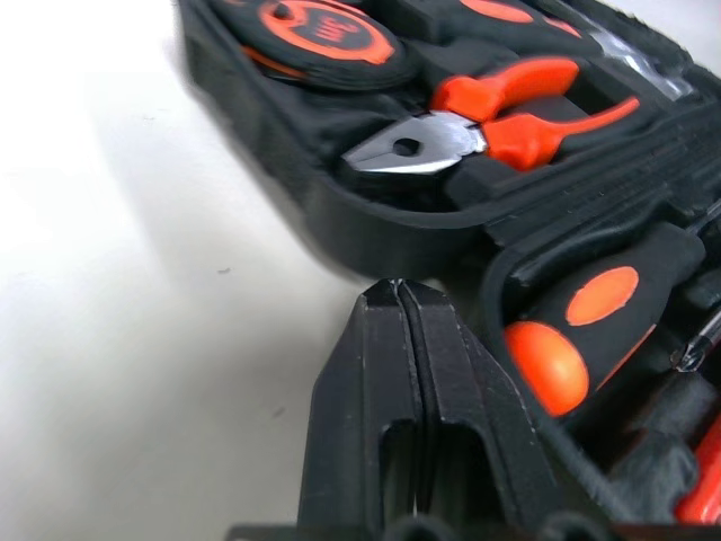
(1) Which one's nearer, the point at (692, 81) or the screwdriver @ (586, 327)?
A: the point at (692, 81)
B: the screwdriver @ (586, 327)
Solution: B
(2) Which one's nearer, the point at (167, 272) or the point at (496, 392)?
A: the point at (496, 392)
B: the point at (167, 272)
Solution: A
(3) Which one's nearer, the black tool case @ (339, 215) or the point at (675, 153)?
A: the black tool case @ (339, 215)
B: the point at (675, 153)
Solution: A
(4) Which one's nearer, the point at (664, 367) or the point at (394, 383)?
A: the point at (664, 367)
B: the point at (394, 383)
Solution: B
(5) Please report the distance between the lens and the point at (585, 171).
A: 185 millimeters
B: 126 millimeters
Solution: B
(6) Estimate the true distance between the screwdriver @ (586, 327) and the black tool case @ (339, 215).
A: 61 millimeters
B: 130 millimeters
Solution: A
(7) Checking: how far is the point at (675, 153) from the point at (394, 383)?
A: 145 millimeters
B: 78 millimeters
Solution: A
